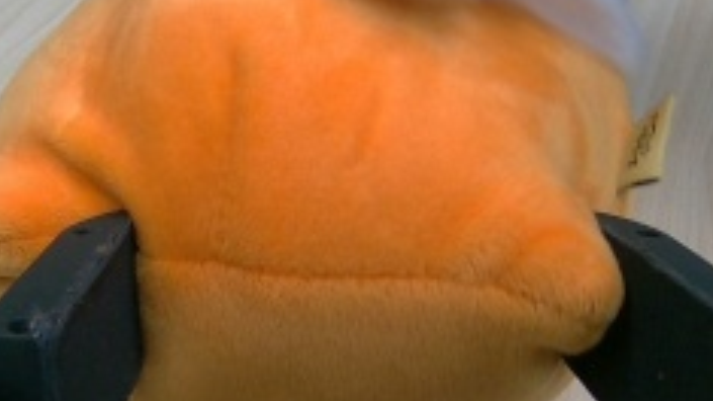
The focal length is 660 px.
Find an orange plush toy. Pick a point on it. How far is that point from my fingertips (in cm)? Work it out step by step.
Where the fingertips would meet: at (353, 253), depth: about 11.4 cm
Orange plush toy: at (347, 138), depth: about 7.7 cm
Forward = object depth - fingertip depth = 7.7 - 11.4 = -3.7 cm
Right of the fingertips: about -0.4 cm
Down from the fingertips: about -1.6 cm
Total distance = sqrt(forward^2 + right^2 + down^2) = sqrt((-3.7)^2 + (-0.4)^2 + (-1.6)^2) = 4.1 cm
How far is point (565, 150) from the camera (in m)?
0.083
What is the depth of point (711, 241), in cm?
18.0
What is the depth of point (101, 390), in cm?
7.5
